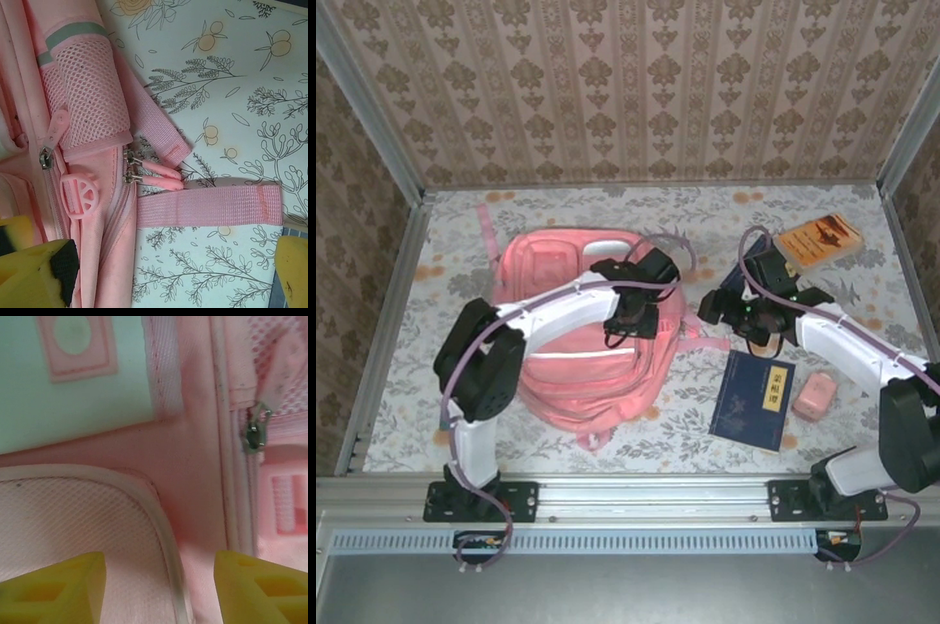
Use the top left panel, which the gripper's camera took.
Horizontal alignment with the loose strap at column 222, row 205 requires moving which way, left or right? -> Right.
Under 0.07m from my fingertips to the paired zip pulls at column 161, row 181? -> Nope.
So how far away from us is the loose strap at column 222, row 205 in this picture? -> 0.17m.
